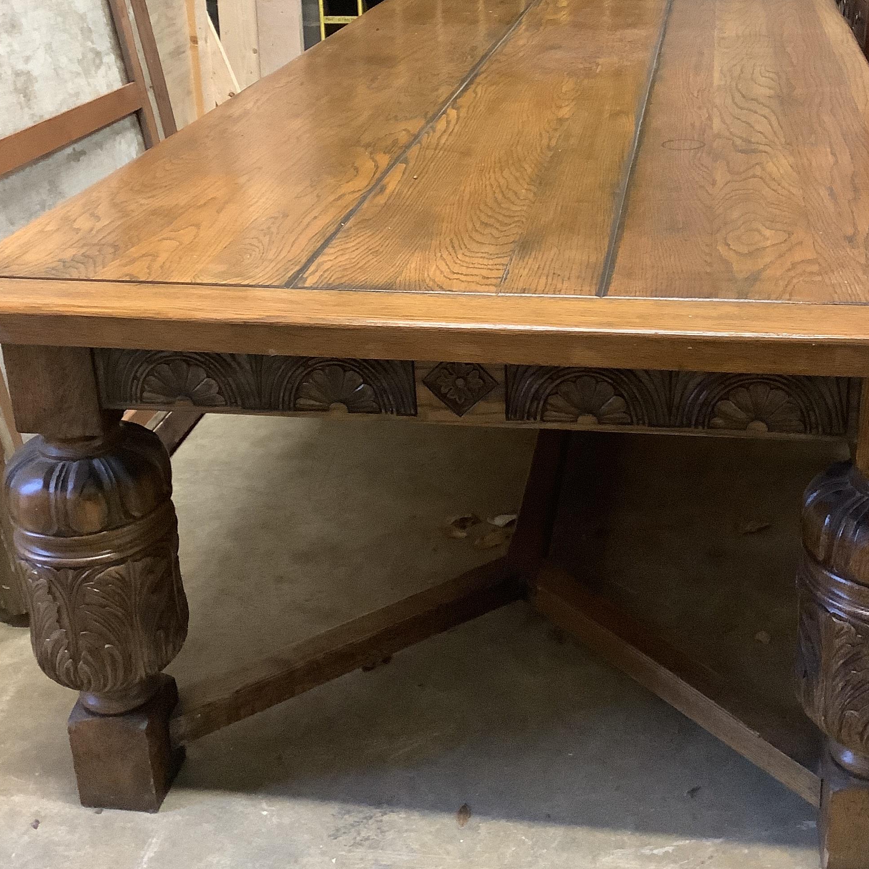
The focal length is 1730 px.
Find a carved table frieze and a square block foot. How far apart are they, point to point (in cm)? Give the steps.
Carved table frieze: pixel (475, 393), depth ≈ 212.9 cm
Square block foot: pixel (868, 827), depth ≈ 225.2 cm
Offset across the image ≈ 76.8 cm
Depth offset = 225.2 − 212.9 = 12.3 cm
Distance = √(offset across the image² + depth offset²) = √(76.8² + 12.3²) = 77.8 cm
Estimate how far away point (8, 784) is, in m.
2.52
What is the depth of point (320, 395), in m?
2.17
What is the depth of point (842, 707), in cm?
217.1
